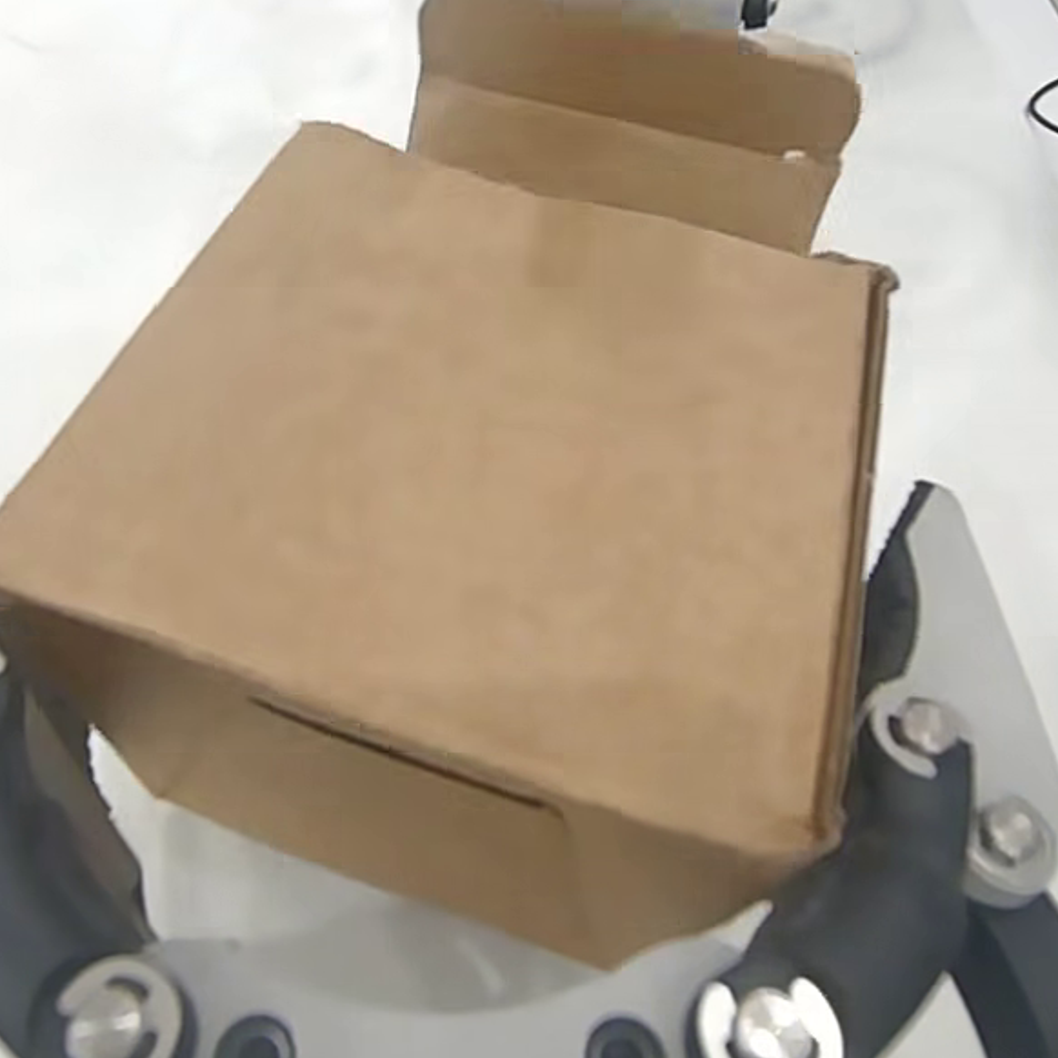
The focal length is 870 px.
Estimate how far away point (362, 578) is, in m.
0.086
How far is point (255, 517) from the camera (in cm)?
9.0
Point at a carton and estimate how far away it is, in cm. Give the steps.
Location: (509, 453)
Opposite edges: (158, 306), (859, 564)
Span in the image = sqrt((859 - 158)^2 + (564 - 306)^2) = 747 px
True span ≈ 8.5 cm
Distance from the camera = focal length * true span / span in the image = 870 * 8.5 / 747 = 9.9 cm
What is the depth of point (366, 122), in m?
0.248
